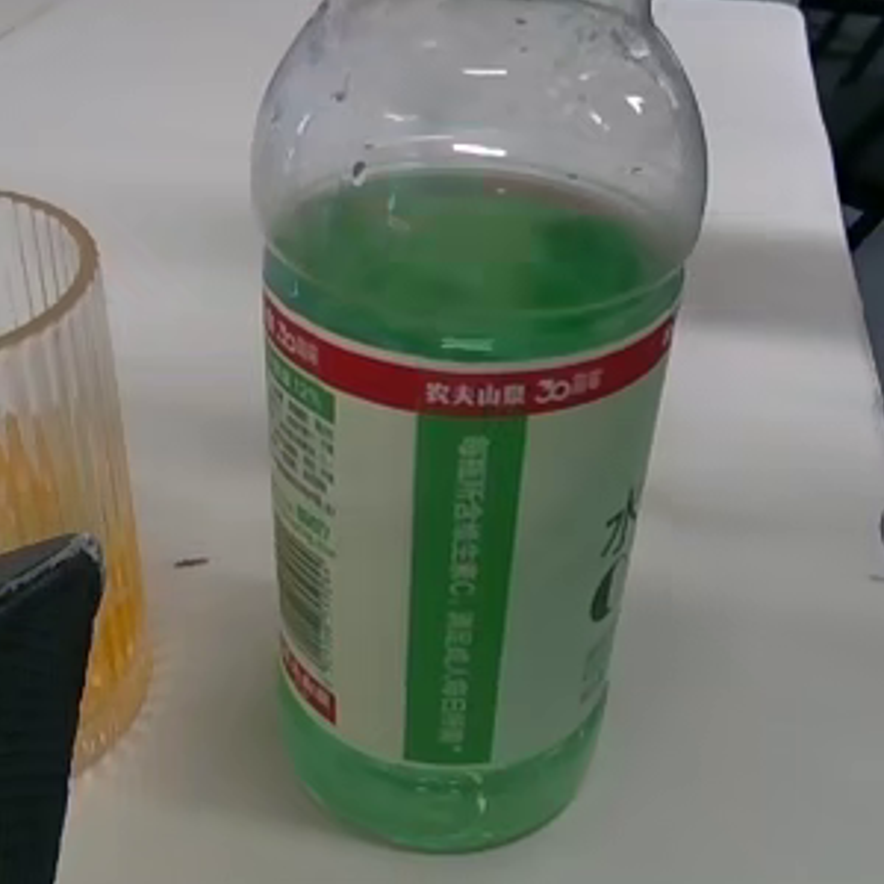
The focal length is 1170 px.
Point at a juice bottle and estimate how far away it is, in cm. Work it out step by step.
Position in the image: (443, 467)
Endpoints: (266, 297), (676, 297)
Span in the image = 676 − 266 = 410 px
True span ≈ 5.5 cm
Distance = focal length × true span / span in the image = 1170 × 5.5 / 410 = 15.7 cm
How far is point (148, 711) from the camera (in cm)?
23.5
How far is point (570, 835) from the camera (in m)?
0.211
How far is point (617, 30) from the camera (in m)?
0.145
